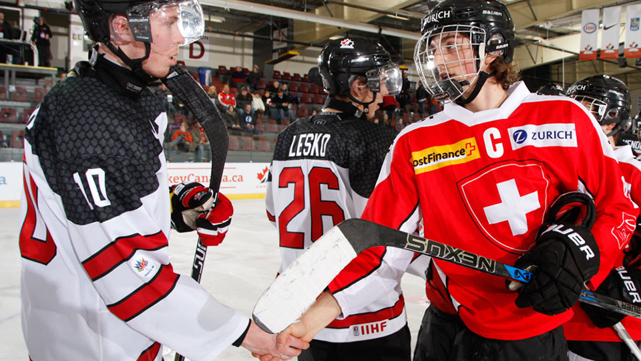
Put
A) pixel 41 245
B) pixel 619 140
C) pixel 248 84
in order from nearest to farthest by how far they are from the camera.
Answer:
pixel 41 245 → pixel 619 140 → pixel 248 84

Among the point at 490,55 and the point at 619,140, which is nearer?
the point at 490,55

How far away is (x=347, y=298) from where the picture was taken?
50.3 inches

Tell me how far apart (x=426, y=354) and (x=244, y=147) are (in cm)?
836

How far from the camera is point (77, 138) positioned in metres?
1.04

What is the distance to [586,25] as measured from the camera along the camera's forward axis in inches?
394

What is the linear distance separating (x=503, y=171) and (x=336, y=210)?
2.54 ft

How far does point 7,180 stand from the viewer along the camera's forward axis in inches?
298

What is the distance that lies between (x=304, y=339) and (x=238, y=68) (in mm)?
14145

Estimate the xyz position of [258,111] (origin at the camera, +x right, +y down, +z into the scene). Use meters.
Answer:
(-1.28, -1.40, 10.23)

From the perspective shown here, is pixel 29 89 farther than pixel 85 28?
Yes

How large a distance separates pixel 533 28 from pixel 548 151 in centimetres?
1733

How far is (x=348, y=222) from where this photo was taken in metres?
1.08

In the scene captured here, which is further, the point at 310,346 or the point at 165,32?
the point at 310,346

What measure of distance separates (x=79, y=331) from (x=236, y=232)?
4770 mm

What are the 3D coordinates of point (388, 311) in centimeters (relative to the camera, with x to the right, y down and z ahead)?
(25, 48, 181)

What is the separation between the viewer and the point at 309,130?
1973 millimetres

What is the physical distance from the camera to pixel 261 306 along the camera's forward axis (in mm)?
1020

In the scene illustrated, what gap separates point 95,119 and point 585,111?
1.20 meters

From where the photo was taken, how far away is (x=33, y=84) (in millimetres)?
10297

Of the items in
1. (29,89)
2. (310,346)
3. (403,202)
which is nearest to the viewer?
(403,202)

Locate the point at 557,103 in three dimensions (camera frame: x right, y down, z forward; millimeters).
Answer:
(621, -200, 1305)

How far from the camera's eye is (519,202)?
1.26 metres
